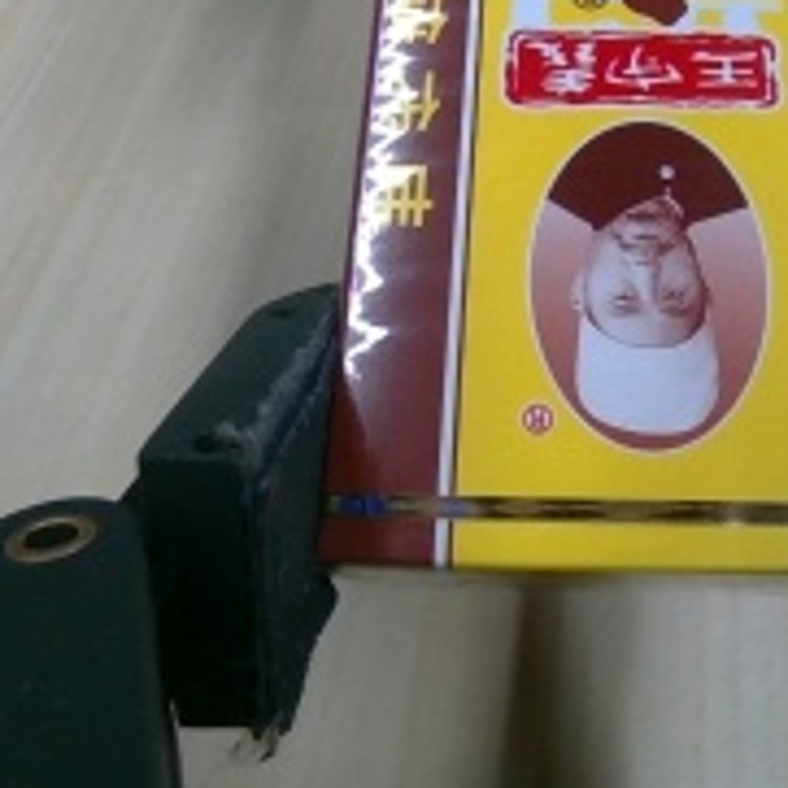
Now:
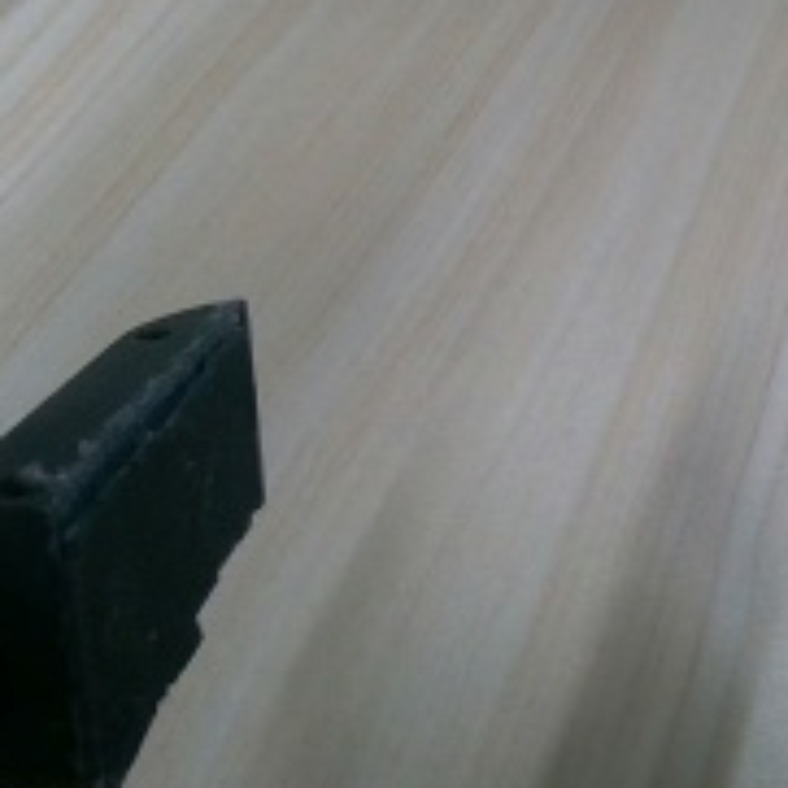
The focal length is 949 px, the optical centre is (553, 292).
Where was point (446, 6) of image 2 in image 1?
[157, 301]
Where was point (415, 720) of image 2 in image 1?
out of view
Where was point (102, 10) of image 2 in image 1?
out of view
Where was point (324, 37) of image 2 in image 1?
[31, 377]
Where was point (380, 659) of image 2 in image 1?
out of view
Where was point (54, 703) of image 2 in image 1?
on the gripper
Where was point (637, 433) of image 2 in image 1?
[438, 732]
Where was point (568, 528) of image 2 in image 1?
out of view
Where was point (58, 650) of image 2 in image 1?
on the gripper
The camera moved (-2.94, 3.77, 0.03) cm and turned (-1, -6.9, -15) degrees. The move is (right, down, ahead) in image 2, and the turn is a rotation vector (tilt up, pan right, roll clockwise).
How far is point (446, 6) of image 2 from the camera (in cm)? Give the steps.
Match in image 1: (157, 301)
Lens distortion: small
Without the rotation = (157, 301) rotated by (1, 6.9, 15) degrees = (297, 200)
Parallax in y = 200 - 6 = 194 px
Pixels from centre = 200 - 292 = -92 px
Depth = (focal length · move down - pixels from centre · move ahead) / parallax = (949 · 3.77 - (-92) · 0.03) / 194 = (3577.73 - (-2.76)) / 194 = 3580.49 / 194 = 18.5 cm
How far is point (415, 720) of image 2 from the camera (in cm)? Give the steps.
Match in image 1: out of view, so can't triangulate
Estimated depth ≈ 12.0 cm
